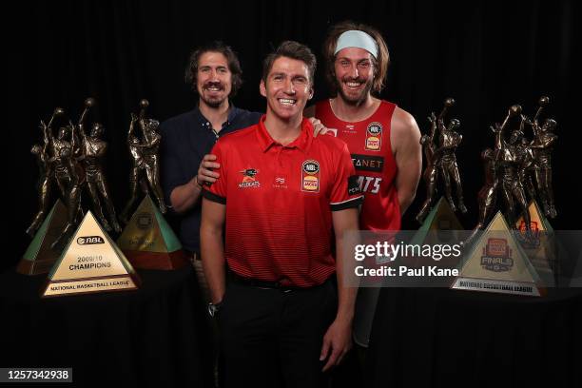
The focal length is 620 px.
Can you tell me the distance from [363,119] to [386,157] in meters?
0.17

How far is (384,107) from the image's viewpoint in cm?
238

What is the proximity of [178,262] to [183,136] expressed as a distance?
510 mm

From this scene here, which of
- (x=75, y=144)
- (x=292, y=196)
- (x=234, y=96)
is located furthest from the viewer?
(x=234, y=96)

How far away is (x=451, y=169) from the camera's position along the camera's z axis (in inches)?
88.0

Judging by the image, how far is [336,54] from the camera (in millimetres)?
2352

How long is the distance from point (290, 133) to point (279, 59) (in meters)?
0.22

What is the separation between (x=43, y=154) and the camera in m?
2.13

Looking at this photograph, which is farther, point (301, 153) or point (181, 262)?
point (181, 262)

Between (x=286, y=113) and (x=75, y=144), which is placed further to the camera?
(x=75, y=144)

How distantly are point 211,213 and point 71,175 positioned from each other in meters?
0.56

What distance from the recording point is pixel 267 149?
1.86 metres

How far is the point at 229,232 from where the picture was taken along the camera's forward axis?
1.88m

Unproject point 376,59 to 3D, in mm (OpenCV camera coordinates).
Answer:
(322, -509, 2344)

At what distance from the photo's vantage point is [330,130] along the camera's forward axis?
7.59 feet

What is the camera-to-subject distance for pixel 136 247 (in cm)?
221

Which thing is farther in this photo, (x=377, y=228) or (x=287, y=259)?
(x=377, y=228)

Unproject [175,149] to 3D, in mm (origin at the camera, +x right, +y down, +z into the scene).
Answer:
(-447, -171, 2400)

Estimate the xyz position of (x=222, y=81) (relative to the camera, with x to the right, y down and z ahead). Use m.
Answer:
(-0.27, -0.43, 2.38)

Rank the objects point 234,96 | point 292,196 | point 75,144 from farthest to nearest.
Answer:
point 234,96 > point 75,144 > point 292,196

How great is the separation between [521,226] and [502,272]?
0.32 m

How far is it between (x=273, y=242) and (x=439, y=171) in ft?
2.51

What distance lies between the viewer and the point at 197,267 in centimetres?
239
